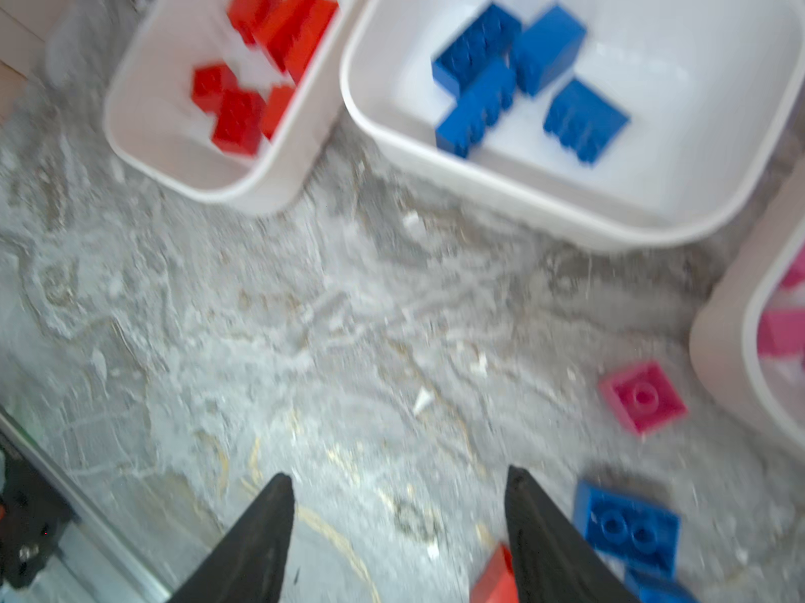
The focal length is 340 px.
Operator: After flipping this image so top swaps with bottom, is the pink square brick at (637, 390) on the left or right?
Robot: right
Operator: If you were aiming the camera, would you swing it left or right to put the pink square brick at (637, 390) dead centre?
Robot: right
